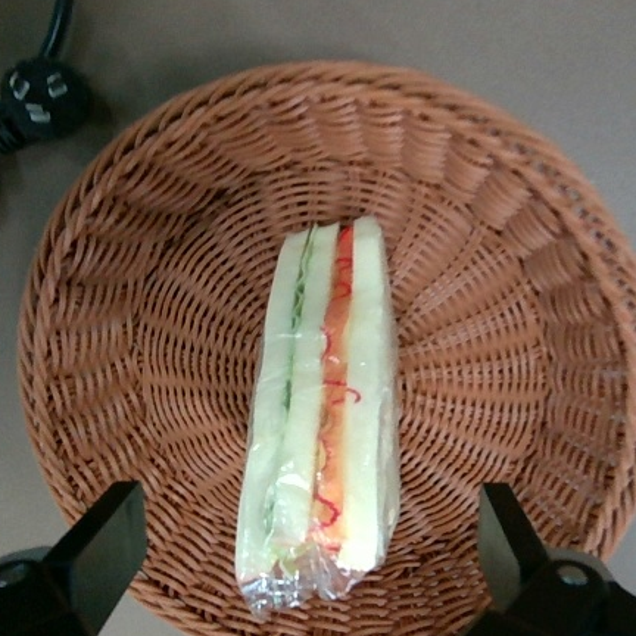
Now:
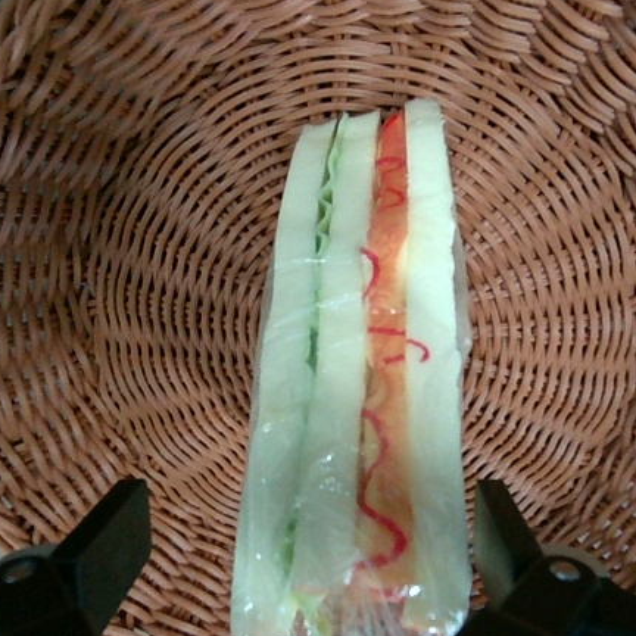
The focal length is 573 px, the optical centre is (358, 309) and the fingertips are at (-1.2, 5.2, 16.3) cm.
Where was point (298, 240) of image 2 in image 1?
[280, 321]
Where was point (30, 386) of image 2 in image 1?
[98, 420]
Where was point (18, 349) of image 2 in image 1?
[90, 393]
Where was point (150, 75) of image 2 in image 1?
[181, 201]
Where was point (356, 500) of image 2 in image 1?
[310, 490]
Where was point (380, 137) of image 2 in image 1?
[338, 244]
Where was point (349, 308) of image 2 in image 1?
[310, 368]
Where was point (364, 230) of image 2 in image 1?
[322, 314]
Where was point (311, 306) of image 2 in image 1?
[287, 367]
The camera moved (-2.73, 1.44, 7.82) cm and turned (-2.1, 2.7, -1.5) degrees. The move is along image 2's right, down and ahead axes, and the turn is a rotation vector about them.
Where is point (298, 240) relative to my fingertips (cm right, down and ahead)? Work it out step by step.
Match in image 1: (280, 321)
Lens distortion: small
Corrected for the turn = (280, 321) rotated by (2.1, -2.7, 1.5) degrees = (252, 298)
Disparity in y = 298 - 240 = 58 px
Pixels from centre = 298 - 309 = -11 px
Depth = (focal length × move down - pixels from centre × move ahead) / disparity = (573 × 1.44 - (-11) × 7.82) / 58 = (825.12 - (-86.02)) / 58 = 911.14 / 58 = 15.7 cm
Right of the camera = (x - centre x) × depth / focal length = (298 - 358) × 15.7 / 573 = -1.6 cm
Down from the camera = (y - centre y) × depth / focal length = (240 - 309) × 15.7 / 573 = -1.9 cm
From the fingertips = (right, down, depth) - fingertips = (-1.6, -1.9, 15.7) - (-1.2, 5.2, 16.3) = (-0.4, -7.1, -0.6) cm
Is that point where the fingertips would close? no
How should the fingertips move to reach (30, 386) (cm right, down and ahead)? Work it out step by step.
Match in image 1: (98, 420)
Lens distortion: small
Corrected for the turn = (98, 420) rotated by (2.1, -2.7, 1.5) degrees = (64, 393)
Disparity in x = 64 - 30 = 34 px
Pixels from centre = 64 - 358 = -294 px
Depth = (focal length × move right - pixels from centre × move ahead) / disparity = (573 × (-2.73) - (-294) × 7.82) / 34 = (-1564.29 - (-2299.08)) / 34 = 734.79 / 34 = 21.6 cm
Right of the camera = (x - centre x) × depth / focal length = (30 - 358) × 21.6 / 573 = -12.4 cm
Down from the camera = (y - centre y) × depth / focal length = (386 - 309) × 21.6 / 573 = 2.9 cm
From the fingertips = (right, down, depth) - fingertips = (-12.4, 2.9, 21.6) - (-1.2, 5.2, 16.3) = (-11.2, -2.3, 5.3) cm
Is that point where the fingertips would close? no
